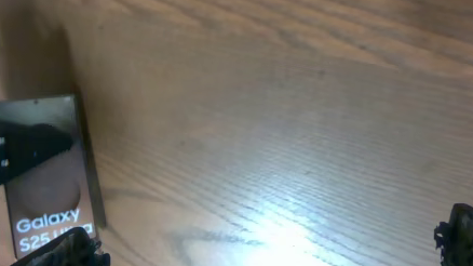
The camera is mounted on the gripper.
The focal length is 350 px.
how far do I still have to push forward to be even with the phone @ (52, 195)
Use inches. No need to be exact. 9 in
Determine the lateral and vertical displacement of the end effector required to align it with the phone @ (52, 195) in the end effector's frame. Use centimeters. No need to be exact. left by 22 cm, then down by 15 cm
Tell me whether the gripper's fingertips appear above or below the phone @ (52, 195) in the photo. below
